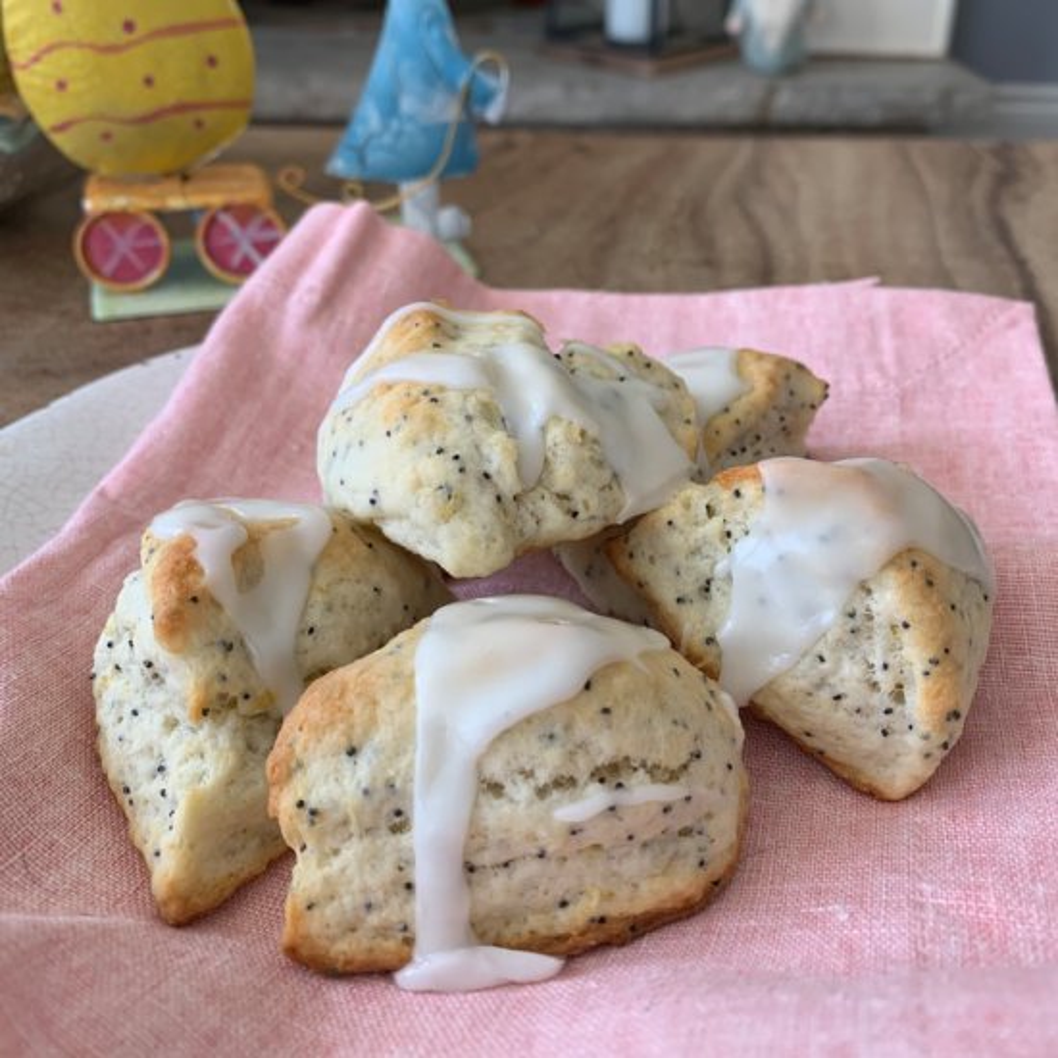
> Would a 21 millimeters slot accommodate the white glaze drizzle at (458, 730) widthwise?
Nope.
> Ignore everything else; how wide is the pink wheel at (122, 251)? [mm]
23 millimeters.
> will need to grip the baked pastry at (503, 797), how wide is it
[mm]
74 millimeters.
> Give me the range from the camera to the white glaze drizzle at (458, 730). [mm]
317 millimeters.
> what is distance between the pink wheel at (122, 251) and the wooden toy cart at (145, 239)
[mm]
6 millimeters.
